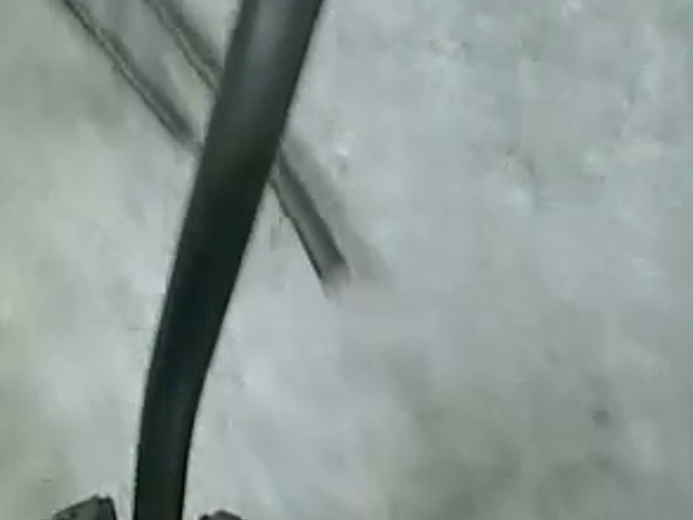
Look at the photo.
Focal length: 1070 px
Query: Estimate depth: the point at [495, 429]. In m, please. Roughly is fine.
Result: I'd estimate 0.19 m.
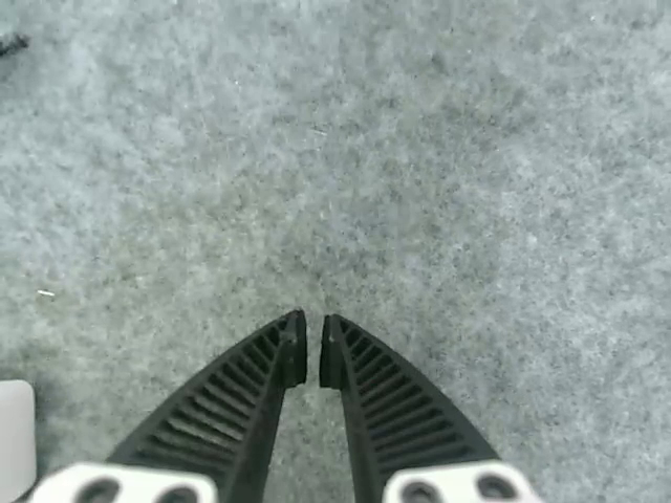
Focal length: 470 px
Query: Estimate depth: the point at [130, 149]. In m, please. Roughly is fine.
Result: I'd estimate 0.14 m.
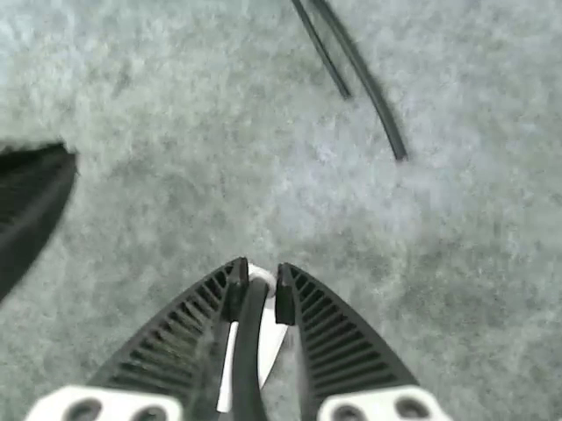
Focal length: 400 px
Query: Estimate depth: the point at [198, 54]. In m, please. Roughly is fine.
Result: I'd estimate 0.20 m.
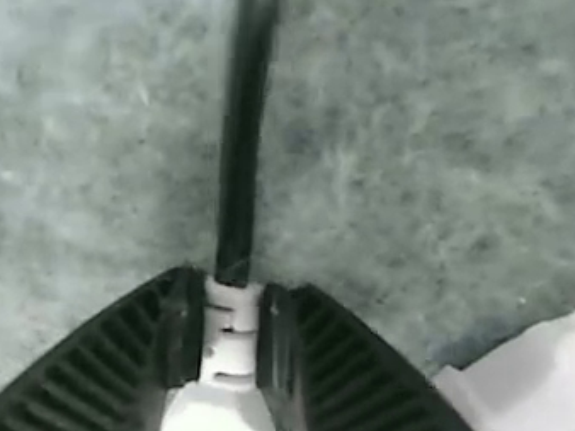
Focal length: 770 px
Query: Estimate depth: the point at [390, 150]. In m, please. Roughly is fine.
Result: I'd estimate 0.11 m.
